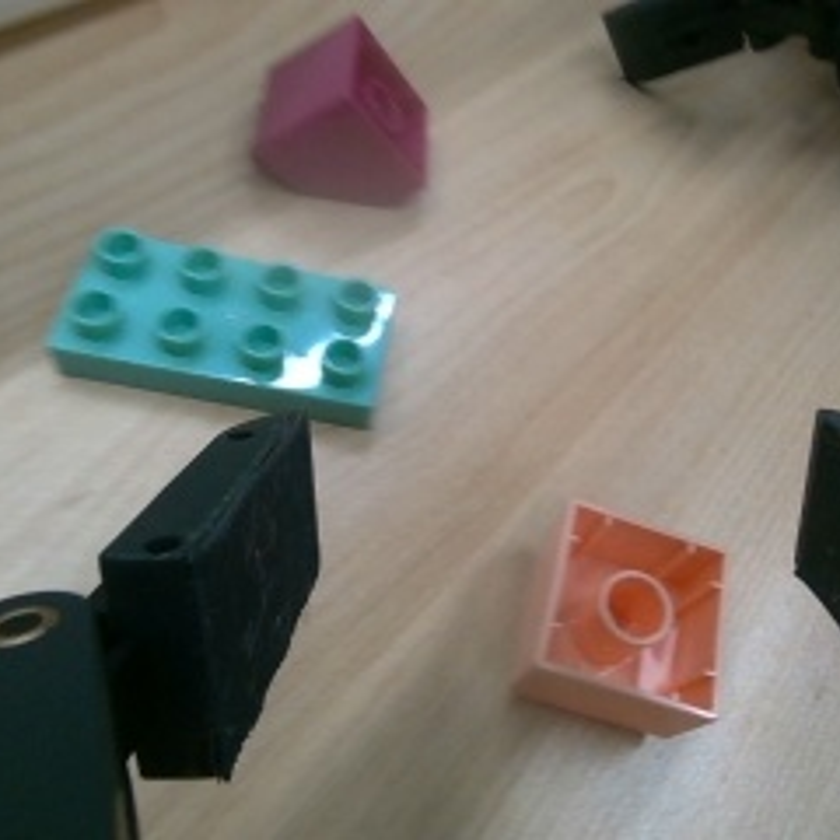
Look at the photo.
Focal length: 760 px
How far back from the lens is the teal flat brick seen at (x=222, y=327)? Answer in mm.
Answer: roughly 154 mm
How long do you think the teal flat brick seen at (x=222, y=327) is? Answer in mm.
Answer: roughly 62 mm
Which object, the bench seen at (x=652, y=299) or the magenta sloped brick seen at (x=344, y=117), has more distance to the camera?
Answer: the bench
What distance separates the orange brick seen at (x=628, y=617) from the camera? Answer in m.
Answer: roughly 0.136 m
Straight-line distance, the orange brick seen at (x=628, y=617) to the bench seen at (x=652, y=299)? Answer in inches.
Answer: roughly 3.7 in
